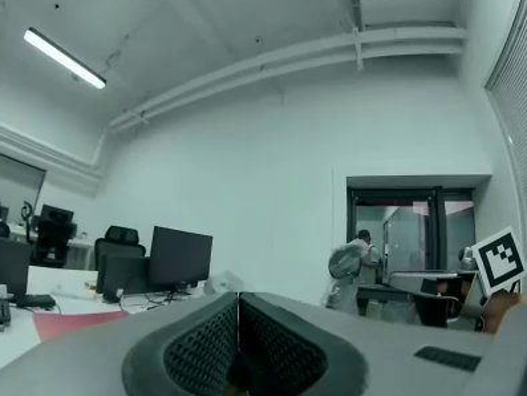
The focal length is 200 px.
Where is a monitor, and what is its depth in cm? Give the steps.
Pixel: (179, 255)
Edges: (177, 284), (183, 231)
Size in the image = √((183 − 177)² + (284 − 231)²) = 53 px
Physical size ≈ 36.9 cm
Depth = focal length × physical size ÷ size in the image = 200 × 36.9 ÷ 53 = 139.2 cm
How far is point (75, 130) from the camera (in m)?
2.82
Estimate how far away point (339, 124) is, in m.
1.60
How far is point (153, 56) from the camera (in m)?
2.31
